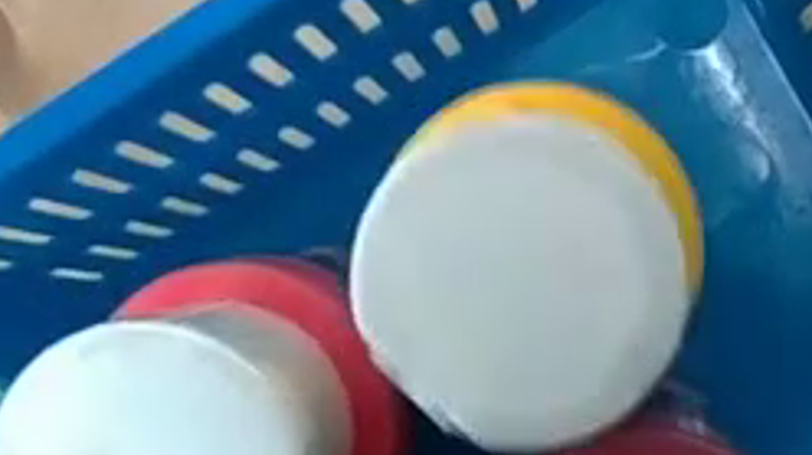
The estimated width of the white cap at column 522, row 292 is 2.7 cm.
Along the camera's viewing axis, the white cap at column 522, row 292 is 8.3 cm out.
